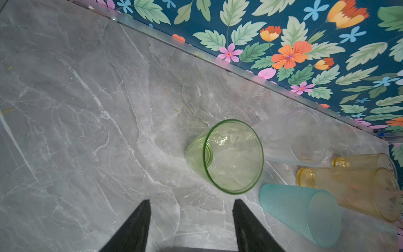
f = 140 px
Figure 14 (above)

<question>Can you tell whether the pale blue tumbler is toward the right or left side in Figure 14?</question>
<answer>Right.</answer>
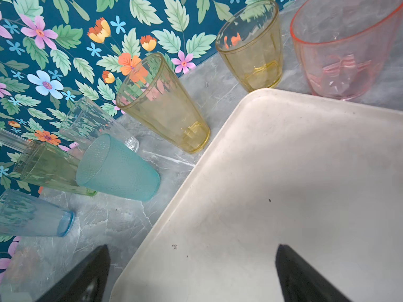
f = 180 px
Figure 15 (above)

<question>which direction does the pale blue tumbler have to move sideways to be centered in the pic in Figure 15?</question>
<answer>Right.</answer>
